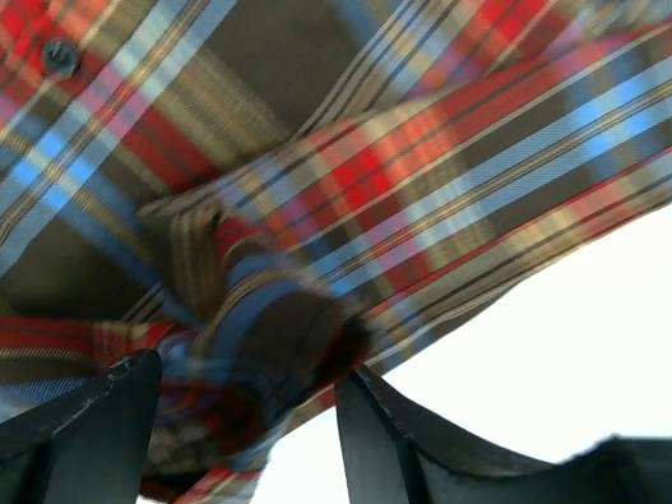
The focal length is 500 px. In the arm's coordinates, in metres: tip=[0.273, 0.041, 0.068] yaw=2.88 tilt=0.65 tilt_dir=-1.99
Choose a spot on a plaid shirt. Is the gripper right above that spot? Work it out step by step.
Plaid shirt: at (218, 184)
Going straight down, the gripper lands at: (244, 366)
Gap right in the picture ≈ -0.006 m
Gap up in the picture ≈ 0.052 m
Picture right, in the arm's axes = (cos(yaw), sin(yaw)) = (cos(2.88), sin(2.88)) = (-0.966, 0.259)
Picture up, in the arm's axes = (-sin(yaw), cos(yaw)) = (-0.259, -0.966)
Move = gap right × picture right + gap up × picture up = -0.006 × (-0.966, 0.259) + 0.052 × (-0.259, -0.966) = (-0.008, -0.052) m
Goal = tip + move = (0.273, 0.041) + (-0.008, -0.052) = (0.265, -0.011) m
Length of the move = √((-0.008)² + (-0.052)²) = 0.053 m
Lined up (within 0.02 m)? 0.053 ≥ 0.02, so no
